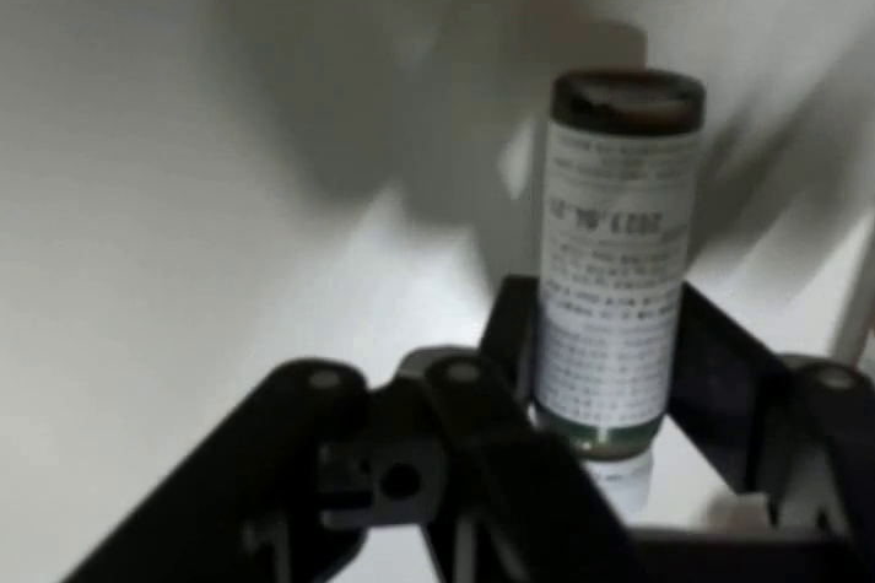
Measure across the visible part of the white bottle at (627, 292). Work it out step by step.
Physical span ≈ 2.3 cm
Edge pixels: (539, 282), (680, 298)
Span in the image = √((680 - 539)² + (298 - 282)²) = 142 px
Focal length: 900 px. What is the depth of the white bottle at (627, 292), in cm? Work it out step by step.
Distance from the camera = focal length × physical span / span in the image = 900 × 2.3 / 142 = 14.6 cm
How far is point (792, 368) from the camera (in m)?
0.129
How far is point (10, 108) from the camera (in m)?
0.166
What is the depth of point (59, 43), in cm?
16.2
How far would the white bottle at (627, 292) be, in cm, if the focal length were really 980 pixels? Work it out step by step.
Distance from the camera = focal length × physical span / span in the image = 980 × 2.3 / 142 = 15.9 cm
